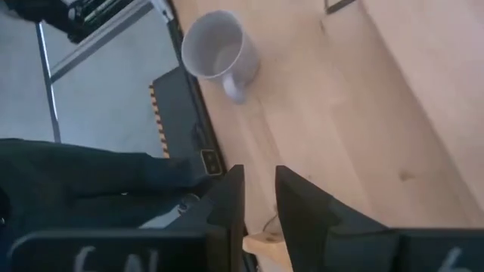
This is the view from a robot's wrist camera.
Input: Without moving the handle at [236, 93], would the gripper need to be moved left to get in line with it?
Output: Yes.
Input: In the picture, does the path from the white cup to the handle go down or up?
Output: down
Input: Answer right or left: which side of the white cup is the gripper on in the image?
Output: right
